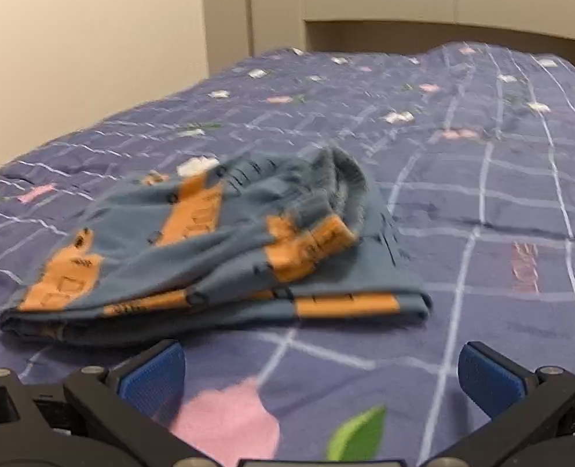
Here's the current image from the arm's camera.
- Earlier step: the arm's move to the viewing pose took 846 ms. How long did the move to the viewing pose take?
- 846 ms
- depth of pixel (559, 399)
In centimetres, please.
- Estimated at 6.8 cm.
- How far off is pixel (451, 322) from whoever took this picture? In centimetres, please.
- Around 18.6 cm.
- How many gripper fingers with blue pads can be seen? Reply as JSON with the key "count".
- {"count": 2}
- How far is the bed at (519, 198) from me, looking through this camera? In centimetres, please.
- It's 29.6 cm away.
- Work out whether pixel (176, 61) or the point at (224, 257) is the more distant one.
- Pixel (176, 61) is deeper.
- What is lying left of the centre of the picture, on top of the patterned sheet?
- It is a loosely folded grey-blue piece of fabric with orange patches.
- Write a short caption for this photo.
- Crumpled patterned garment on a bed
